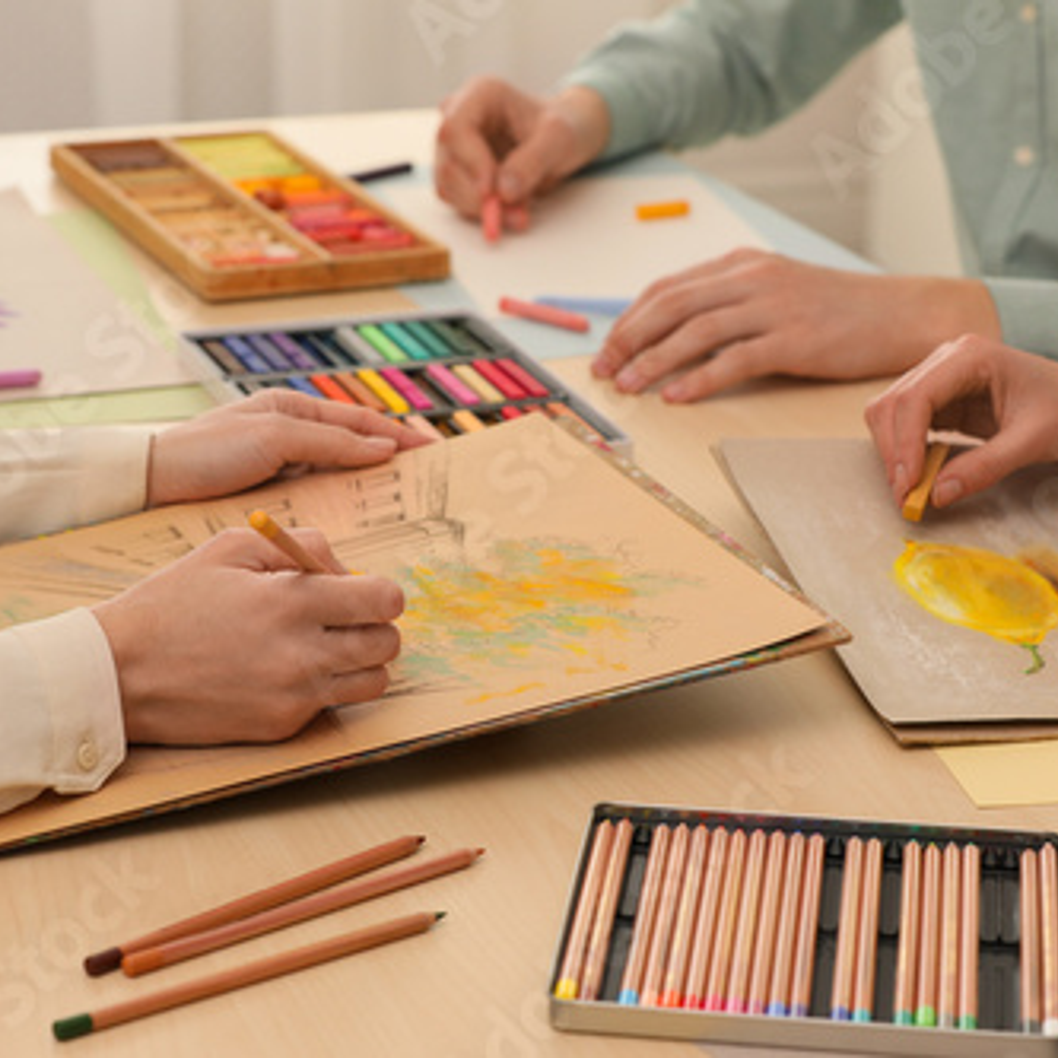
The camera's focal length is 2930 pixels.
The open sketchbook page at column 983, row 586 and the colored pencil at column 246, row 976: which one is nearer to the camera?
Looks like the colored pencil.
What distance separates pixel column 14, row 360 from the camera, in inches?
Approximately 67.0 inches.
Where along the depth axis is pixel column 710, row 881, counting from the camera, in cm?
I'd estimate 116.7 centimetres.
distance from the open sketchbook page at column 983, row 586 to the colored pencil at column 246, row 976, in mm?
~454 millimetres
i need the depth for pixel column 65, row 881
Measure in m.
Around 1.196 metres.
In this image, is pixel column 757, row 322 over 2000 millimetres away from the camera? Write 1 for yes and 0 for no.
0
